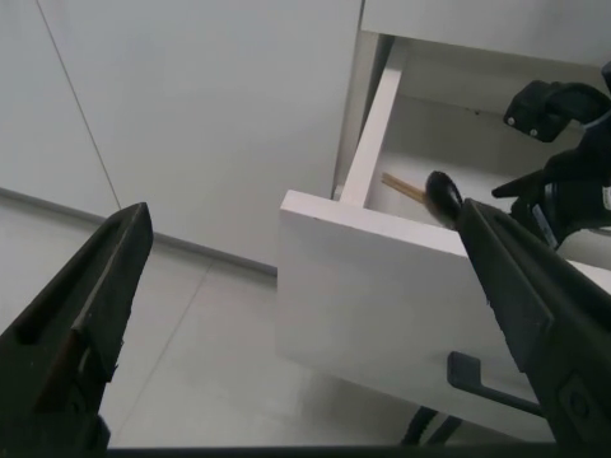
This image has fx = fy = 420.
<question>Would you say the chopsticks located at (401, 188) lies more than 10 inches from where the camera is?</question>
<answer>Yes</answer>
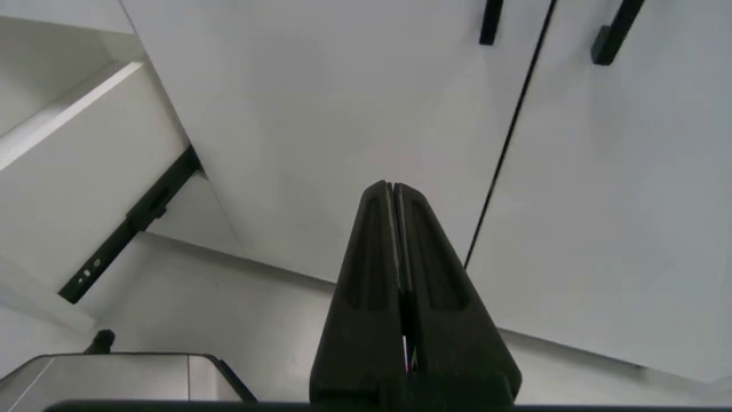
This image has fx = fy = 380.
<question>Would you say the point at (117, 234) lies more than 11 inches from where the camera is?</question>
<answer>Yes</answer>
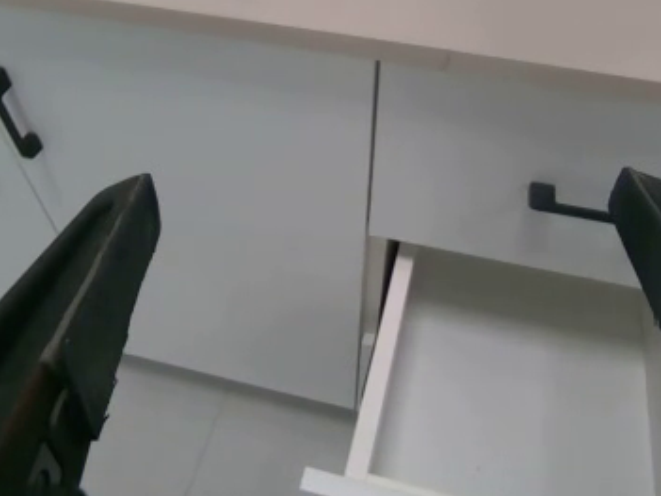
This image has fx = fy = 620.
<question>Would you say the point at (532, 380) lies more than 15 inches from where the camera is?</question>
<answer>Yes</answer>
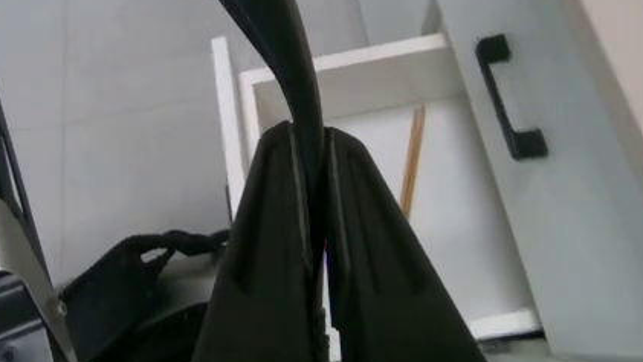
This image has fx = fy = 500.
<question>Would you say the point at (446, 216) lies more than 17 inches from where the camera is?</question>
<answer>Yes</answer>
